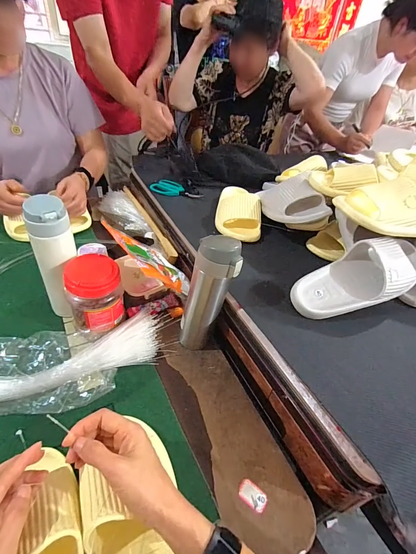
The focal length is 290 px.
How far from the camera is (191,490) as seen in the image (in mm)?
374

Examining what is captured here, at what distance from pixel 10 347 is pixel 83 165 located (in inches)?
24.23

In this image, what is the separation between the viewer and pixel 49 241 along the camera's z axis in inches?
17.78

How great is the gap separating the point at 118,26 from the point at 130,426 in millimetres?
1154

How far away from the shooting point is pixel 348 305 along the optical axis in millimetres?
485

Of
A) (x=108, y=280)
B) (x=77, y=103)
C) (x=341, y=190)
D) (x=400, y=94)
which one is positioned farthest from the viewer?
(x=400, y=94)

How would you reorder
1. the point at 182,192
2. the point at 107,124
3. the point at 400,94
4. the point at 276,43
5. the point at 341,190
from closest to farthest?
the point at 341,190 < the point at 182,192 < the point at 276,43 < the point at 107,124 < the point at 400,94

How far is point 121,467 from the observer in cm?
28.6

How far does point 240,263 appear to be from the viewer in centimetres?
43.4

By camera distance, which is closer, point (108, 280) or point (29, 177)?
point (108, 280)

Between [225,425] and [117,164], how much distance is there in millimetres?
1130

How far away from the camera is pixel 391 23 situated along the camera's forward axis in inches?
42.57

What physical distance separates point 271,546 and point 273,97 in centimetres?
126.2

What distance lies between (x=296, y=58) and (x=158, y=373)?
1.056 m

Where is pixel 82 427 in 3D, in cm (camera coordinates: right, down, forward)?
(-13.4, 16.1, 31.0)

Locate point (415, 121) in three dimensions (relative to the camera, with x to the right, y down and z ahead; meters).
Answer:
(1.091, -0.819, 1.515)

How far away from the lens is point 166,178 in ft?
2.808

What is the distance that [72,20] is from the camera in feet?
2.809

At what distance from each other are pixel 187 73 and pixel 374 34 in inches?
30.48

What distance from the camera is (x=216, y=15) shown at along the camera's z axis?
89.8 centimetres

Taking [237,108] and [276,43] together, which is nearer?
[276,43]

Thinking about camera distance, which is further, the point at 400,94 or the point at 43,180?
the point at 400,94

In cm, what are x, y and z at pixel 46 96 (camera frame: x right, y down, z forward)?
(-46.6, -52.0, 83.2)
